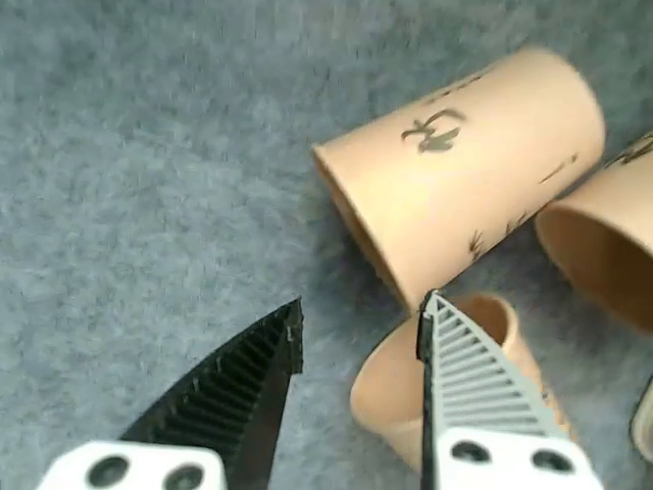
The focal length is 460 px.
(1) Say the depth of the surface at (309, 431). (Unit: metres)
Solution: 0.225 metres from the camera.
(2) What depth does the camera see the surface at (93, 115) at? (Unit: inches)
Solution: It's 8.5 inches away.
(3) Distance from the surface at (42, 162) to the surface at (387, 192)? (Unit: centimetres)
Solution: Around 17.2 centimetres.
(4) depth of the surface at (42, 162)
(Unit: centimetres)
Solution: 21.9 centimetres or so.
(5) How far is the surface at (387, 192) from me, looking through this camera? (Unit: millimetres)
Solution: I'd estimate 144 millimetres.
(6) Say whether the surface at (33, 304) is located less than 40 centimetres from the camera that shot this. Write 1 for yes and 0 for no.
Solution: 1
